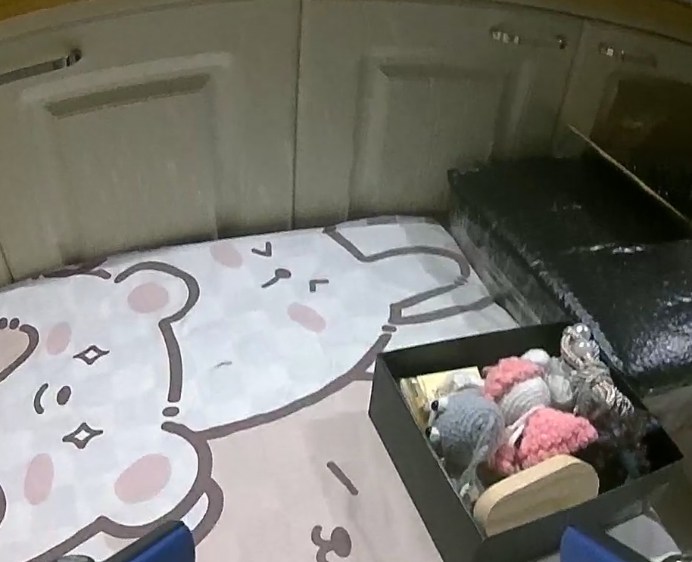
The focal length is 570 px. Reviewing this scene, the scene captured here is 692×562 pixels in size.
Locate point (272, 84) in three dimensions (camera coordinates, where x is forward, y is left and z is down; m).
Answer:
(0.586, 0.079, -0.215)

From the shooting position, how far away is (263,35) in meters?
0.544

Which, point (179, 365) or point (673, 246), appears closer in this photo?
point (179, 365)

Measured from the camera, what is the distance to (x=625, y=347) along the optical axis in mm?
472

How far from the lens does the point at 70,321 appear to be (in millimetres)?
560

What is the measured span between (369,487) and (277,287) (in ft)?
0.870

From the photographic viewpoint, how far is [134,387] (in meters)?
0.491

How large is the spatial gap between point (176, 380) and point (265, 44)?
13.71 inches

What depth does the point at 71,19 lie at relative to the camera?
453mm

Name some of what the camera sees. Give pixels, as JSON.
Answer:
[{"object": "crochet toys", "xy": [510, 423]}]

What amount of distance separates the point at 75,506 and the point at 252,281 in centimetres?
31.0

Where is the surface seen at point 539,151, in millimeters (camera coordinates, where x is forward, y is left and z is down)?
(750, -265, -189)

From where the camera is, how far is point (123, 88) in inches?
20.83

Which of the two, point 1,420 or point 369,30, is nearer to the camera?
point 1,420

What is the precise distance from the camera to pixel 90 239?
620mm

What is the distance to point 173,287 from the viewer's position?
60.6 cm

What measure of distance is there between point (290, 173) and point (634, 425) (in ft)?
1.517

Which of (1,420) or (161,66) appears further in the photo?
(161,66)
